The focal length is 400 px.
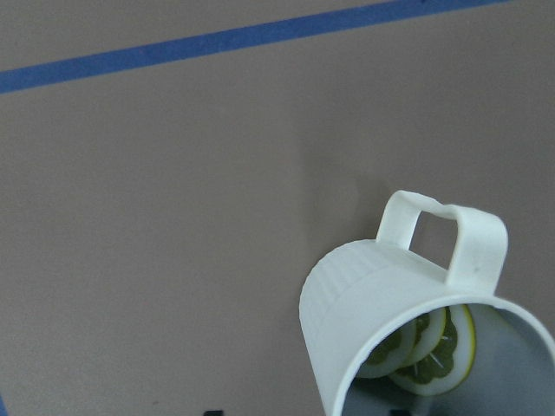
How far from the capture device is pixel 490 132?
0.723 ft

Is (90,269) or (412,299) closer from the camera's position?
(412,299)

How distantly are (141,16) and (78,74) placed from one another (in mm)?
42

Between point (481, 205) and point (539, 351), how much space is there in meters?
0.085

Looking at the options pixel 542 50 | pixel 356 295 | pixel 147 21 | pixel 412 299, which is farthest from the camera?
pixel 542 50

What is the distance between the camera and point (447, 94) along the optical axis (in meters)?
0.215

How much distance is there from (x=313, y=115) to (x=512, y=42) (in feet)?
0.372

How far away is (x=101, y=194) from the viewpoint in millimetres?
207

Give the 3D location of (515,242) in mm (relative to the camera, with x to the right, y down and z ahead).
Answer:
(137, 18, 232)

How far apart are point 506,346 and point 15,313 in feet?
0.796

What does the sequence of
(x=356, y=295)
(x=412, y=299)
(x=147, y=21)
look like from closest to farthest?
(x=412, y=299) → (x=356, y=295) → (x=147, y=21)

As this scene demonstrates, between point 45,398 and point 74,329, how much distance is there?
4.4 cm

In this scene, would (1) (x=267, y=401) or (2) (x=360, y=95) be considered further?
(1) (x=267, y=401)

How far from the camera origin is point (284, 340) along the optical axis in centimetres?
22.8

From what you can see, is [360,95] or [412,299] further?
[360,95]

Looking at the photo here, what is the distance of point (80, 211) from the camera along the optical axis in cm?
20.7

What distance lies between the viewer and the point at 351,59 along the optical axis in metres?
0.208

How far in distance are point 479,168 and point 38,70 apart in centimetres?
23.4

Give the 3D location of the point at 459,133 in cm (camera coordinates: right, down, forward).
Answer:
(9.8, -4.2, 21.9)

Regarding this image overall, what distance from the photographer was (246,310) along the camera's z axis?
223 millimetres

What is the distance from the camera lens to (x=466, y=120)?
0.218 metres

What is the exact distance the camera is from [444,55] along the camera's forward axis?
0.212m

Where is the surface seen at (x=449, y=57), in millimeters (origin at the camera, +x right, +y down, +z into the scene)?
(90, -81, 212)
